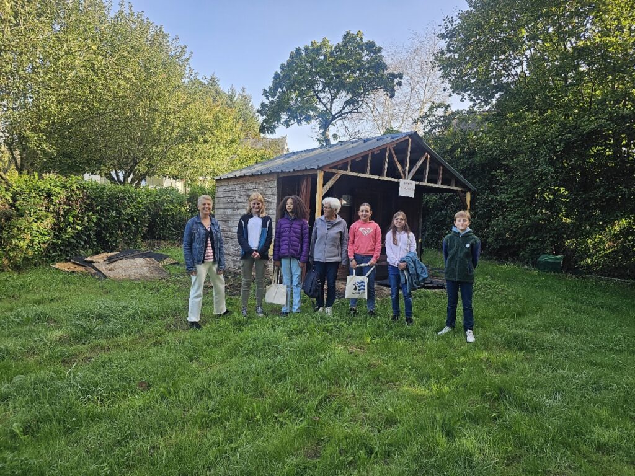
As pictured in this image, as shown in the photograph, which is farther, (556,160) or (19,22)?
(19,22)

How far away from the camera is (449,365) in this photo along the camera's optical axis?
373 centimetres

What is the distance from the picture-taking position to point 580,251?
10.4 metres

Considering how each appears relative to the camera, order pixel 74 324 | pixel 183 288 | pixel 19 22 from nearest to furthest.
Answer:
pixel 74 324
pixel 183 288
pixel 19 22

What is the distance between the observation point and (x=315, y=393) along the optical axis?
10.2 ft

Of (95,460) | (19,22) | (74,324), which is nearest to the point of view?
(95,460)

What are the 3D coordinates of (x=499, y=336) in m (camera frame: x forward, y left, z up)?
(4.72, -2.47, -1.33)

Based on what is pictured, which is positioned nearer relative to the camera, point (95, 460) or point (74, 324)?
point (95, 460)

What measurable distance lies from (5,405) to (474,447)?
11.9 ft

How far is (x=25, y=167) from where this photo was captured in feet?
47.7

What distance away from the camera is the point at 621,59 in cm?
887

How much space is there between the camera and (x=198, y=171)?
21.1 meters

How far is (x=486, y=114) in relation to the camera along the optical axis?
13930 millimetres

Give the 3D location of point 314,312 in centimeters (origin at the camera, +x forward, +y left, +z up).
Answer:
(559, 4, -119)

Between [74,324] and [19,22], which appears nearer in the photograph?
[74,324]

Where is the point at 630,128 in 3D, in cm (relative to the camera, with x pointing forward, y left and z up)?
(792, -712, 249)

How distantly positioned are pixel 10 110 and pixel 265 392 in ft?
47.7

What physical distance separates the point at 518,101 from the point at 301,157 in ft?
25.7

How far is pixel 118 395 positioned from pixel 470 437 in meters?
2.85

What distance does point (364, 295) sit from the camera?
5355mm

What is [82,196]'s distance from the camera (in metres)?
9.18

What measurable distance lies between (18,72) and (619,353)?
16677 mm

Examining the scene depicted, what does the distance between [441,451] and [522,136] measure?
39.0 feet
